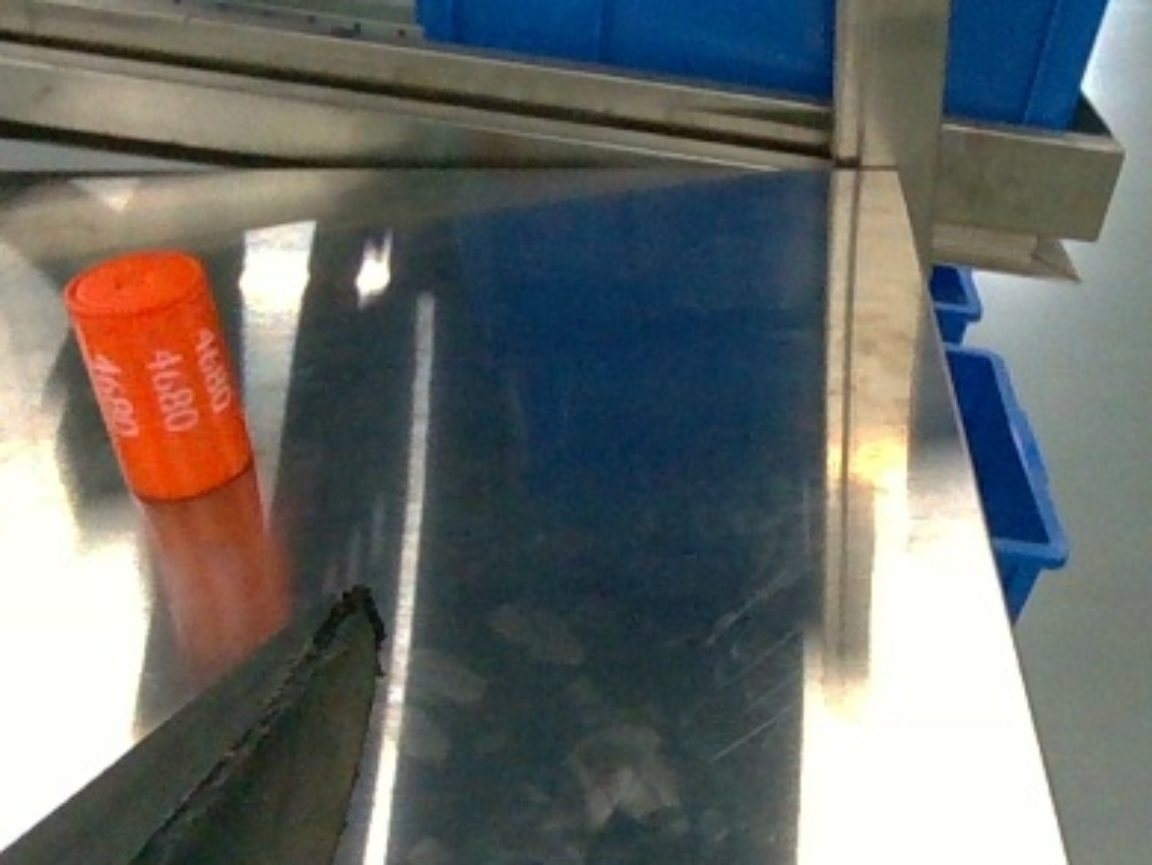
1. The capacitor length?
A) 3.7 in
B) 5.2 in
A
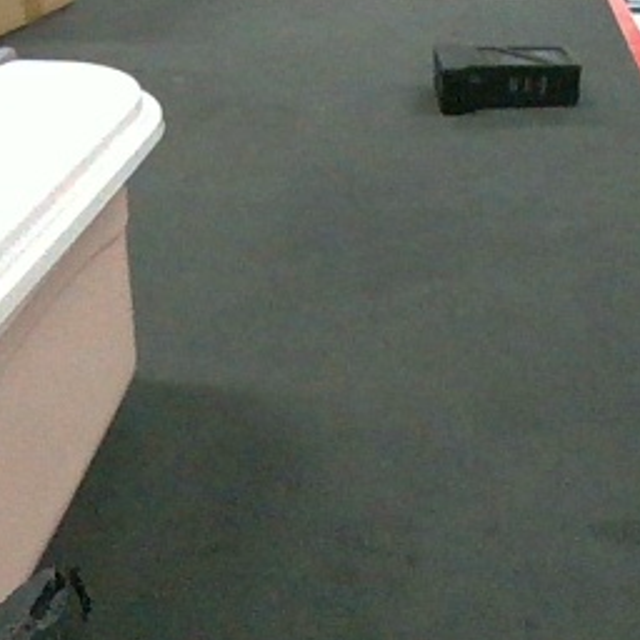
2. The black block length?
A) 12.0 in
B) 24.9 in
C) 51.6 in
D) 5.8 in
D
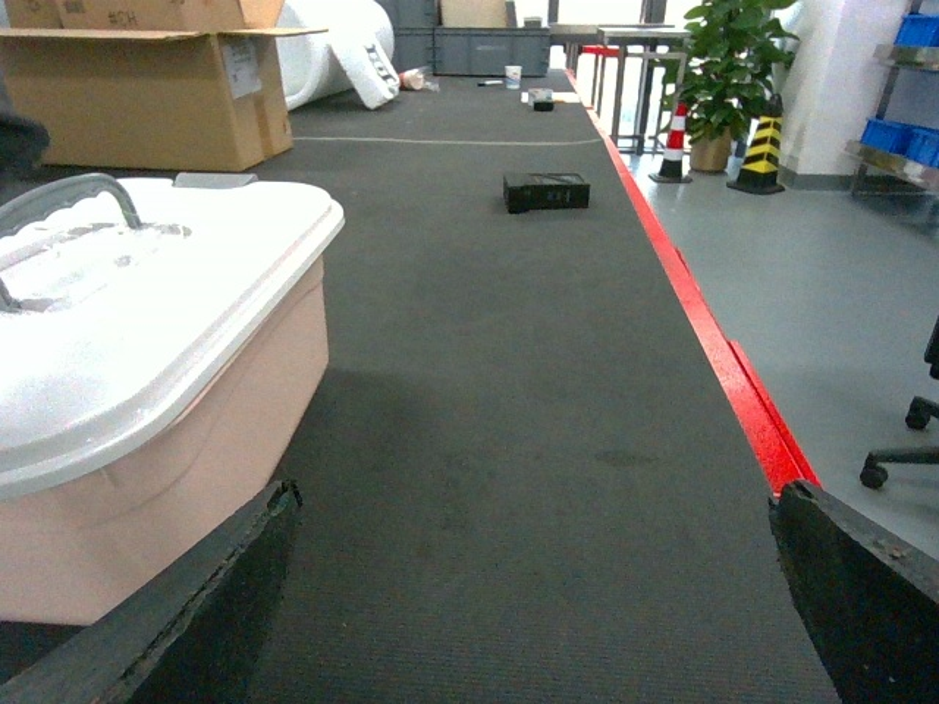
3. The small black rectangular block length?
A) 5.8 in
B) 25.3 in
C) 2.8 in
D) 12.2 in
A
